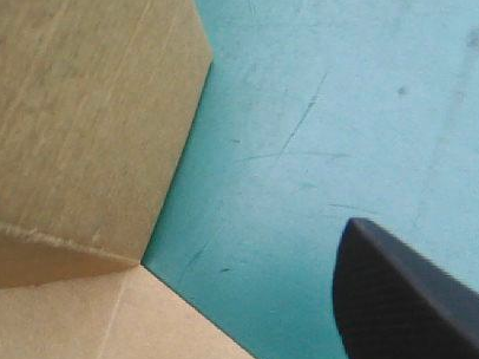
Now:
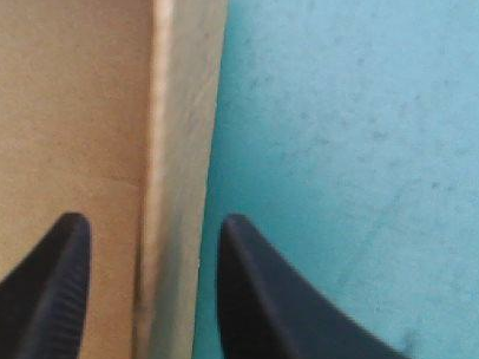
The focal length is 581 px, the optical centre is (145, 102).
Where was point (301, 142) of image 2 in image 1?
out of view
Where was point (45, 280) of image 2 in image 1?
on the gripper
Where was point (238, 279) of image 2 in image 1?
on the gripper
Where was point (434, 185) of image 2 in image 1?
out of view
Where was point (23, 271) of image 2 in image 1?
on the gripper
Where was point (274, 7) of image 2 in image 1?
out of view
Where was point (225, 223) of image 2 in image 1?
on the gripper
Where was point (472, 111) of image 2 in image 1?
out of view
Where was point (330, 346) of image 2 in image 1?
on the gripper
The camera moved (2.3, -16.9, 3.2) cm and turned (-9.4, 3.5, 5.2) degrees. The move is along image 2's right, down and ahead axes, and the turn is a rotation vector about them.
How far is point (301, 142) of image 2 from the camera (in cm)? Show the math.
Same point in image 1: out of view, so can't triangulate
Depth ≈ 22.9 cm
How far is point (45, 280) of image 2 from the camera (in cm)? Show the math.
Same point in image 1: it moves with the camera, so can't triangulate
Depth ≈ 9.1 cm
